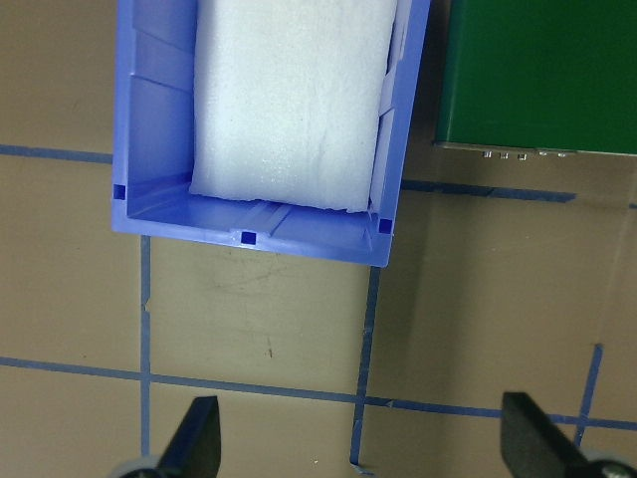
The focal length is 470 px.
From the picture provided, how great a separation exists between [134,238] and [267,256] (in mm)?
142

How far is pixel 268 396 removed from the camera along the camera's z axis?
531mm

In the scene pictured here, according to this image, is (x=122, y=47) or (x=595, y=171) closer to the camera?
(x=122, y=47)

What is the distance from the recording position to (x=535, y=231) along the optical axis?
1.536 ft

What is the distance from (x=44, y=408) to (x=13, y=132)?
1.056 ft

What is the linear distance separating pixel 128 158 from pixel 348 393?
34.3 centimetres

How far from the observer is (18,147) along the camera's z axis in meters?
0.477

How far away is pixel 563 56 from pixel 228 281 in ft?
1.223

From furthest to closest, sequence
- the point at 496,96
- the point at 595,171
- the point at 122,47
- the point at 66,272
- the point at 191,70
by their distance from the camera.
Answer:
the point at 66,272 → the point at 595,171 → the point at 191,70 → the point at 496,96 → the point at 122,47

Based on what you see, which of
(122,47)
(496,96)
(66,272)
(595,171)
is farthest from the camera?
(66,272)

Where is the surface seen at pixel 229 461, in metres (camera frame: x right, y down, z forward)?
(-0.117, 0.266, 0.555)

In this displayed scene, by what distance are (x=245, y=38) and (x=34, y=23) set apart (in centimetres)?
21.4

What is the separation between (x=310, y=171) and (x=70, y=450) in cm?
45.7

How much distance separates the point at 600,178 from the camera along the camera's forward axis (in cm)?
45.2

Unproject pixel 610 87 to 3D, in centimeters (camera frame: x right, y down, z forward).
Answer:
(22.4, -12.0, 36.6)

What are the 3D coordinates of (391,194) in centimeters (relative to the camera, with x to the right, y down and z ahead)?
(4.5, -3.1, 32.8)

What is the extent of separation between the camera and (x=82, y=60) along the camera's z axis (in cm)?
45.1

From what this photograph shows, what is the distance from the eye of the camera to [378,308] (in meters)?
0.498

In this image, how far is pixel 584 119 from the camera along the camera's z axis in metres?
0.373

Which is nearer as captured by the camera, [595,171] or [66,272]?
[595,171]

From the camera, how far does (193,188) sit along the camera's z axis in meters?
0.443

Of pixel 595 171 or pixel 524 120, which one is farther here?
pixel 595 171

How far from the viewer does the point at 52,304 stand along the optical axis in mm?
518
